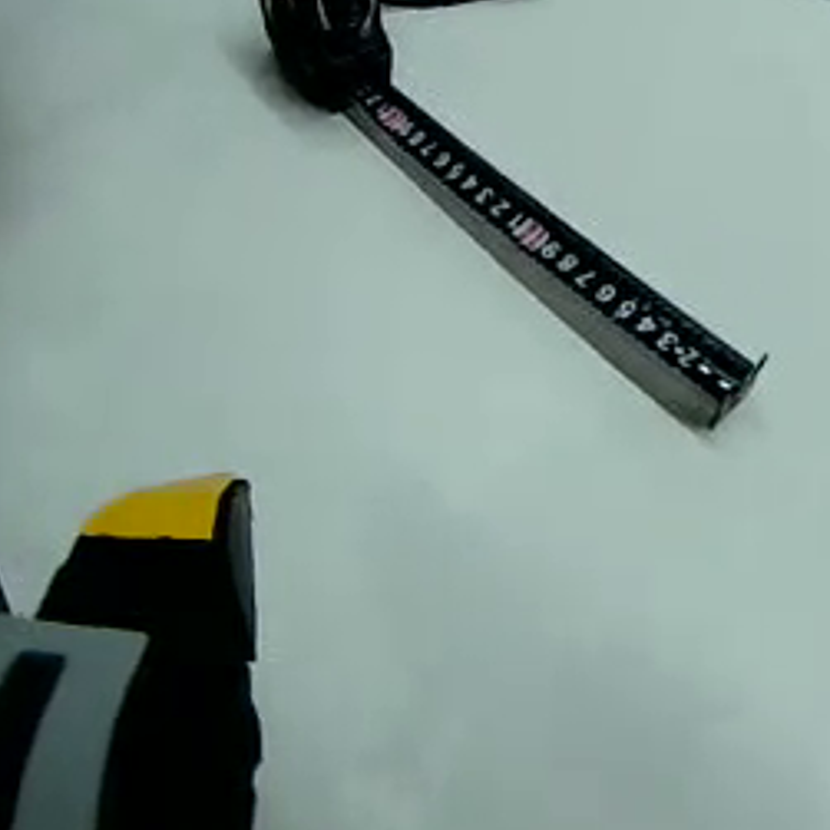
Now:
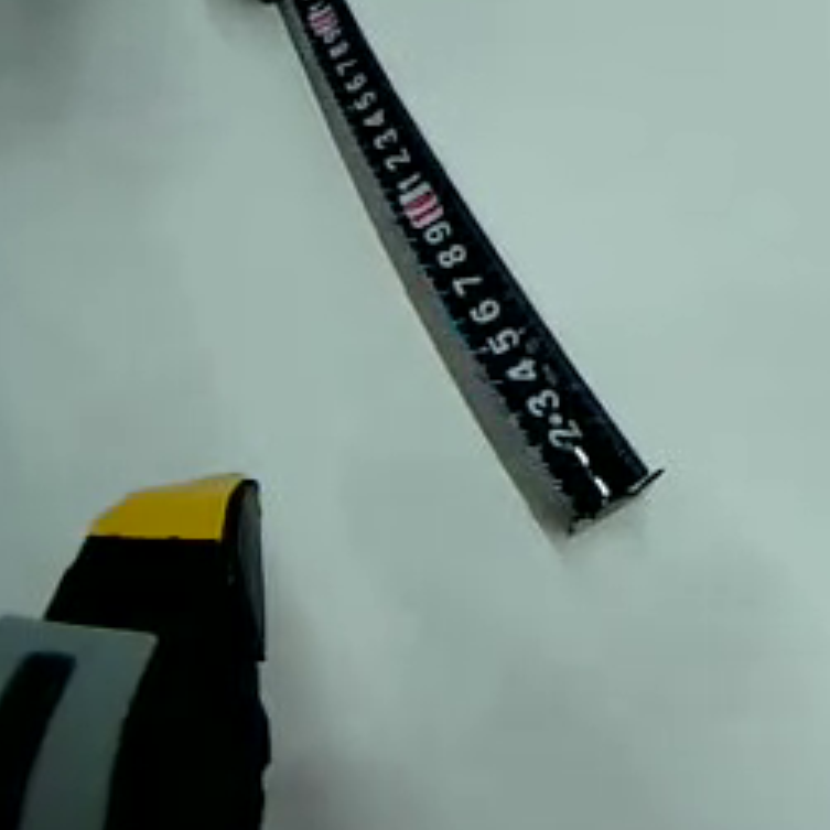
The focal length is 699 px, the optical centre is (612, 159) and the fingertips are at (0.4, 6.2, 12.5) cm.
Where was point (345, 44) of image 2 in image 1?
[421, 133]
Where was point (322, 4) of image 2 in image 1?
[387, 107]
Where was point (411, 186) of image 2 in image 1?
[519, 222]
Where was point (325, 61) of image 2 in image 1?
[409, 148]
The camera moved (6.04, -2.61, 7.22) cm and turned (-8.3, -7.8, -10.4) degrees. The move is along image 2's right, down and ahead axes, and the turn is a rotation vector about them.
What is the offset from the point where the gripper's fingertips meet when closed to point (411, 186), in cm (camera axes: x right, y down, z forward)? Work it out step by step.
In image 1: (519, 222)
Lens distortion: small
Corrected for the turn = (519, 222) rotated by (8.3, 7.8, 10.4) degrees = (614, 112)
Parallax in x = 614 - 411 = 203 px
Pixels from centre = 614 - 612 = 2 px
Depth = (focal length * move right - pixels from centre * move ahead) / parallax = (699 * 6.04 - 2 * 7.22) / 203 = (4221.96 - 14.44) / 203 = 4207.52 / 203 = 20.7 cm
Right of the camera = (x - centre x) * depth / focal length = (411 - 612) * 20.7 / 699 = -6.0 cm
Down from the camera = (y - centre y) * depth / focal length = (186 - 159) * 20.7 / 699 = 0.8 cm
Offset = (right, down, depth) - fingertips = (-6.0, 0.8, 20.7) - (0.4, 6.2, 12.5) = (-6.4, -5.4, 8.2) cm
Would the fingertips close on that exact spot? no
